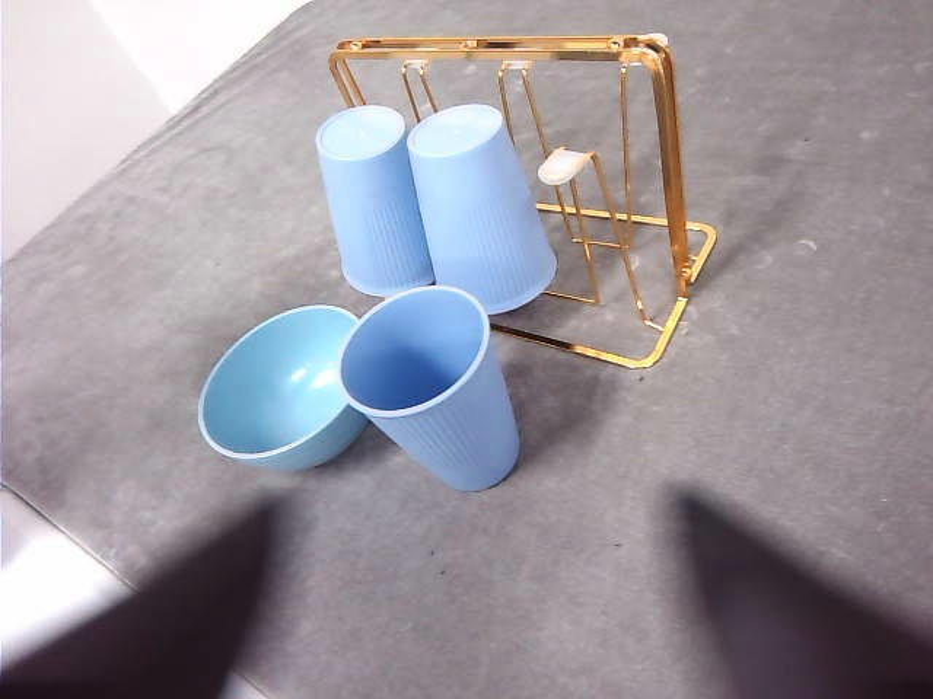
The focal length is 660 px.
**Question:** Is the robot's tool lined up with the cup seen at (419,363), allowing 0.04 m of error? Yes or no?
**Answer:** No.

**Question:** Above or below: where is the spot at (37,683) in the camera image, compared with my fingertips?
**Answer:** The spot at (37,683) appears below the fingertips in the camera image.

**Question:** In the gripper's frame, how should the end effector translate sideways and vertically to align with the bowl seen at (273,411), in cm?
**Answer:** In the gripper's frame, pointing the fingers straight at the bowl seen at (273,411) calls for a shift of 14.4 cm left and 13.7 cm down.

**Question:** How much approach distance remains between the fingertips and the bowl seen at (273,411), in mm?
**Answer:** It's 311 mm.

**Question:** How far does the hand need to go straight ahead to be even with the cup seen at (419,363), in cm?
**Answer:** I'd say 23.8 cm.

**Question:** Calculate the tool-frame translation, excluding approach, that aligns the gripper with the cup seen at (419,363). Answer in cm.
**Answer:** To line the gripper up with the cup seen at (419,363) in its own frame, it should move 3.4 cm left and 7.0 cm down.

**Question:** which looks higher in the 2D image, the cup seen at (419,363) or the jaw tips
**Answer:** The cup seen at (419,363) is higher in the 2D image.

